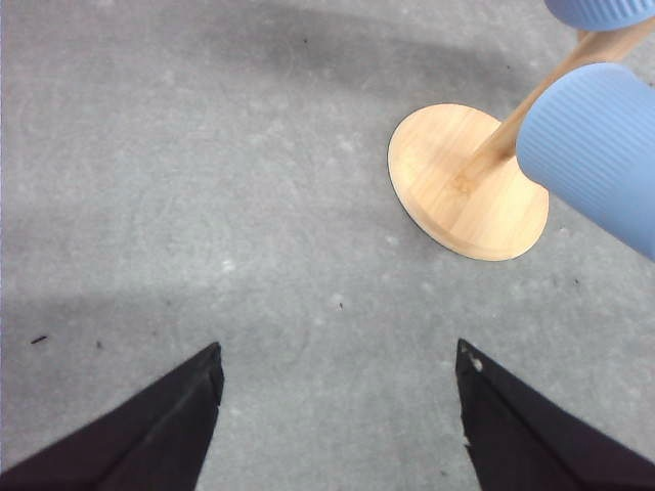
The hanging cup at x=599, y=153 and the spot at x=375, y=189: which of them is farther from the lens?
the spot at x=375, y=189
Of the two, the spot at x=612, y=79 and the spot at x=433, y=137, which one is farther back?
the spot at x=433, y=137
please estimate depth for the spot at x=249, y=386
27.8 cm
